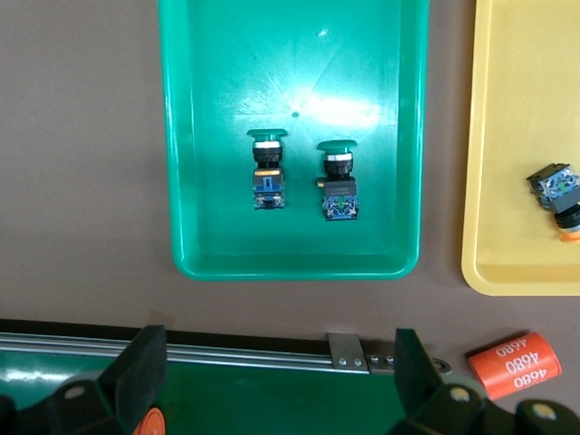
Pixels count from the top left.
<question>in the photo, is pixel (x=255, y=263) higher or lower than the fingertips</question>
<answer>In the photo, pixel (x=255, y=263) appears higher than the fingertips.</answer>
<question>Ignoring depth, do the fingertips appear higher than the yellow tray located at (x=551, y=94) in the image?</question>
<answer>No.</answer>
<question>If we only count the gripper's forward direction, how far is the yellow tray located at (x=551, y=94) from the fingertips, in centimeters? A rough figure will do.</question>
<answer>Still 25 centimeters.</answer>
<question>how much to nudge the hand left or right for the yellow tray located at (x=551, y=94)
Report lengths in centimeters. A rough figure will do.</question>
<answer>Should be 26 centimeters right.</answer>
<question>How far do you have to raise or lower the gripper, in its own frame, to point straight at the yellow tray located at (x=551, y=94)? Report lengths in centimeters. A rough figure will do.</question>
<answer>Shift 14 centimeters up.</answer>
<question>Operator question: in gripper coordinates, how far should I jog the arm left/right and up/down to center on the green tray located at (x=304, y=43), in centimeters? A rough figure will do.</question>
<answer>Go 1 centimeter right and 18 centimeters up.</answer>
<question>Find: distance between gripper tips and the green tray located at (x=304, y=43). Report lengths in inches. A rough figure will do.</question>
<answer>It's 12 inches.</answer>
